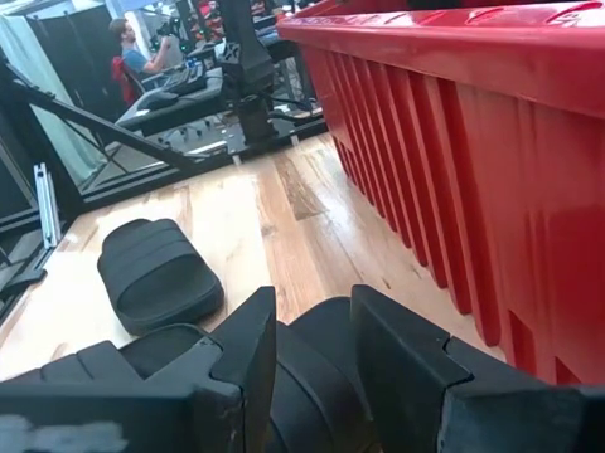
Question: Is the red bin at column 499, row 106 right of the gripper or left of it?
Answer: Right.

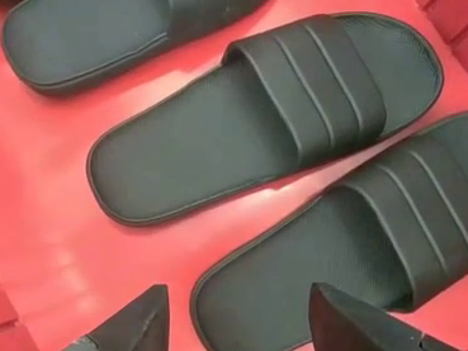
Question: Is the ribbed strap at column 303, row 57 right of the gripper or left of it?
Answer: Right.

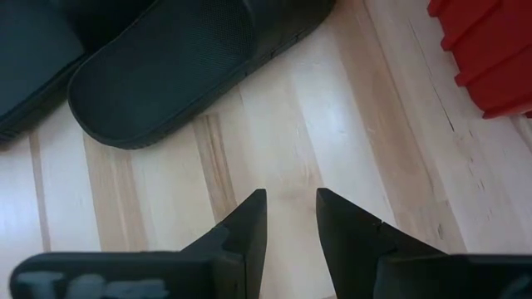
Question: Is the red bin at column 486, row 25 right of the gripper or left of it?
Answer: Right.

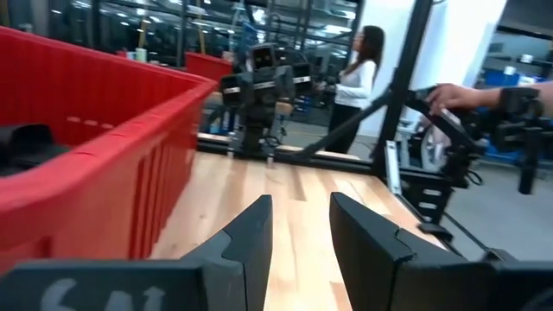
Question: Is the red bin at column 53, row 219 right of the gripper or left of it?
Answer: Left.

